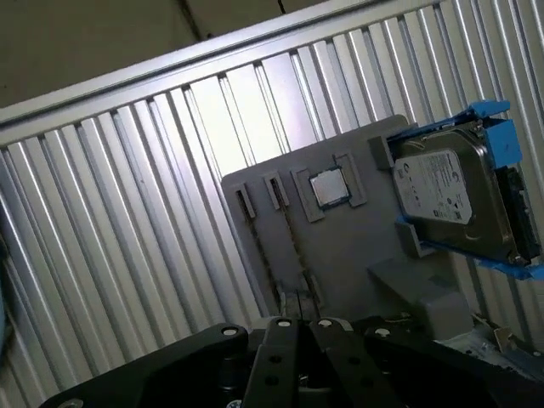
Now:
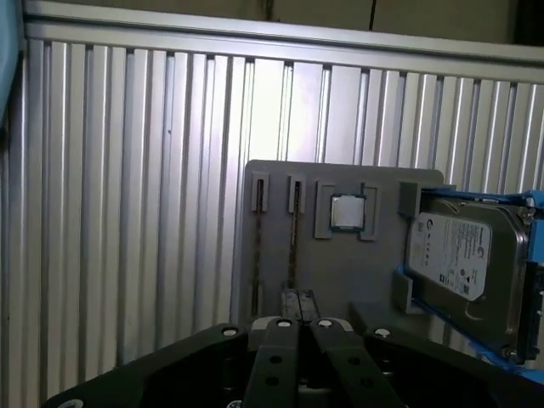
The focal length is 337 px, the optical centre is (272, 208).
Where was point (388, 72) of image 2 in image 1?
[315, 44]
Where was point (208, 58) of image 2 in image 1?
[149, 101]
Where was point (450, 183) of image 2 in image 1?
[414, 121]
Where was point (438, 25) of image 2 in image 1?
out of view
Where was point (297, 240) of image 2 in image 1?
[295, 231]
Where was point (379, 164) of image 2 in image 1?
[342, 131]
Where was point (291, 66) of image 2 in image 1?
[225, 77]
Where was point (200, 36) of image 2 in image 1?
[133, 85]
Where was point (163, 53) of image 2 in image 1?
[107, 114]
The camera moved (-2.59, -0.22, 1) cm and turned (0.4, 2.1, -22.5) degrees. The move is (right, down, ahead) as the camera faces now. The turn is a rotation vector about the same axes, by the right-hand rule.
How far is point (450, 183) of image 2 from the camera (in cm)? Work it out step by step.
Match in image 1: (414, 121)
Lens distortion: small
Corrected for the turn = (414, 121) rotated by (-0.4, -2.1, 22.5) degrees = (421, 182)
Shift in x = 421 - 450 = -29 px
Pixels from centre = 421 - 272 = 149 px
Depth = (focal length × move right - pixels from centre × move ahead) / shift = (337 × (-2.59) - 149 × 1) / (-29) = (-872.83 - 149) / (-29) = -1021.83 / (-29) = 35.2 cm
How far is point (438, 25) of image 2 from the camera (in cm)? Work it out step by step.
Match in image 1: out of view, so can't triangulate
Depth by eye ≈ 34.9 cm
